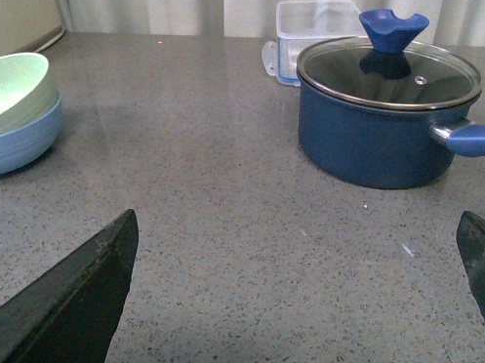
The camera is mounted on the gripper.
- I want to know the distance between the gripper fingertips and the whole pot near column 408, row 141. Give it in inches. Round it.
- 10in
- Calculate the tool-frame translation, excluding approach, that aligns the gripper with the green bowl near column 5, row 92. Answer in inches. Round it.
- Left by 11in, then down by 4in
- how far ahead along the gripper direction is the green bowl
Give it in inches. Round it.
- 12in
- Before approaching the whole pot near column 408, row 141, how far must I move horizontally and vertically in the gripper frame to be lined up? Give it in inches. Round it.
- Right by 4in, then down by 4in
